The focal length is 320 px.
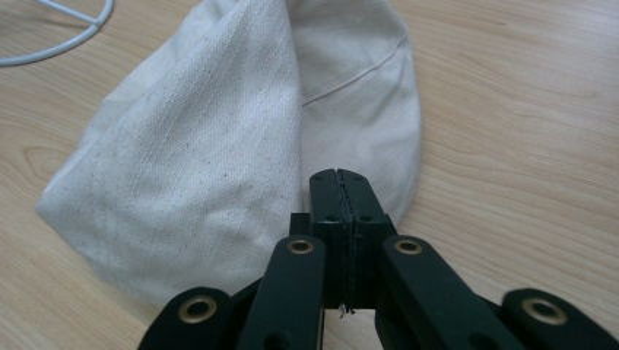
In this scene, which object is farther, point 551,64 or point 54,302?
point 551,64

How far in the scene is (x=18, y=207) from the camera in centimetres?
18.8

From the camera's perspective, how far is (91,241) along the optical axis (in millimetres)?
134

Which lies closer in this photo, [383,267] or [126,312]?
[383,267]

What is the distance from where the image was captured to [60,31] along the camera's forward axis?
28.1cm

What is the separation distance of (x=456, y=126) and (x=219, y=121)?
0.164 m

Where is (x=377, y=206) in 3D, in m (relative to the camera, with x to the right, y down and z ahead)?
(0.019, 0.009, 0.087)

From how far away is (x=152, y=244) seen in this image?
12.3cm

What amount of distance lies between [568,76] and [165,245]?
29.6cm

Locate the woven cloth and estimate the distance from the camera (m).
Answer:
(221,146), 0.117 m

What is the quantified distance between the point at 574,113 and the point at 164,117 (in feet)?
0.856

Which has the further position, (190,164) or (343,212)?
(190,164)

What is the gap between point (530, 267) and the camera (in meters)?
0.163

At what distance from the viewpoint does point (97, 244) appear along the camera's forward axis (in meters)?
0.134

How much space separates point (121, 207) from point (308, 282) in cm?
9.9

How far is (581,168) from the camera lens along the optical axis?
195 mm

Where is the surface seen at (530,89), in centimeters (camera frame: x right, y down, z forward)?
(16.4, -6.3, 23.3)

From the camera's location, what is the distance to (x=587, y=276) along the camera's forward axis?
0.527ft
